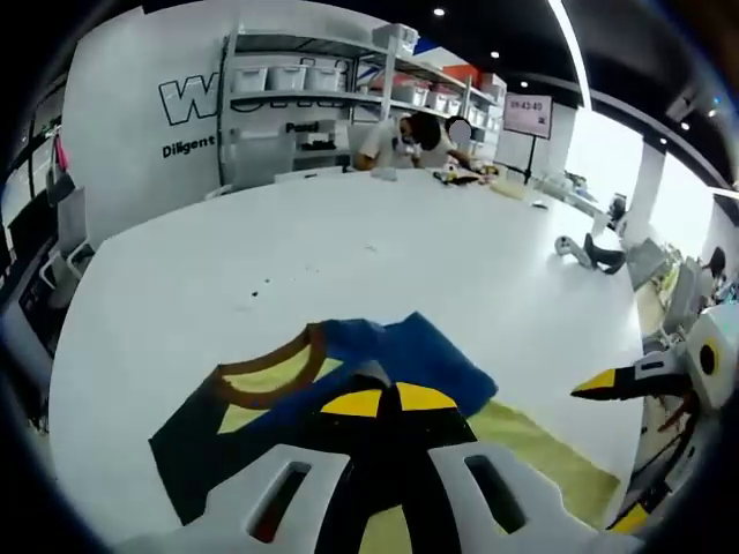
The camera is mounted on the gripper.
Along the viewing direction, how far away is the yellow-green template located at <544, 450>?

6.3 in.

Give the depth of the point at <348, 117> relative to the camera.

96.3 in.

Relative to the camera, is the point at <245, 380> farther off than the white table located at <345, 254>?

No.

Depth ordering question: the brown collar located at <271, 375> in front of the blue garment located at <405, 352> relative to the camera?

Yes.

